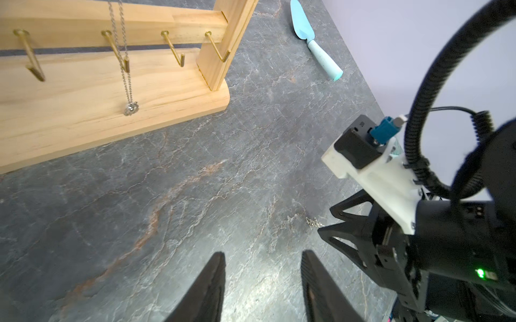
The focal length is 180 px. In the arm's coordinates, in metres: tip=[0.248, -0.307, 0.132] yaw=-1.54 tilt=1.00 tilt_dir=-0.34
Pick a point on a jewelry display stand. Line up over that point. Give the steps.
Jewelry display stand: at (61, 115)
Going straight down, the gripper lands at: (204, 255)
Offset right in the picture ≈ -0.140 m
Offset up in the picture ≈ 0.103 m
Picture right, in the arm's axes = (cos(yaw), sin(yaw)) = (cos(-1.54), sin(-1.54)) = (0.031, -1.000)
Picture up, in the arm's axes = (-sin(yaw), cos(yaw)) = (1.000, 0.031)
Move = offset right × picture right + offset up × picture up = -0.140 × (0.031, -1.000) + 0.103 × (1.000, 0.031) = (0.099, 0.143) m
New position = tip + move = (0.248, -0.307) + (0.099, 0.143) = (0.347, -0.164) m
Length of the move = √(0.099² + 0.143²) = 0.174 m
Lined up to begin with (within 0.02 m)? 0.174 ≥ 0.02, so no
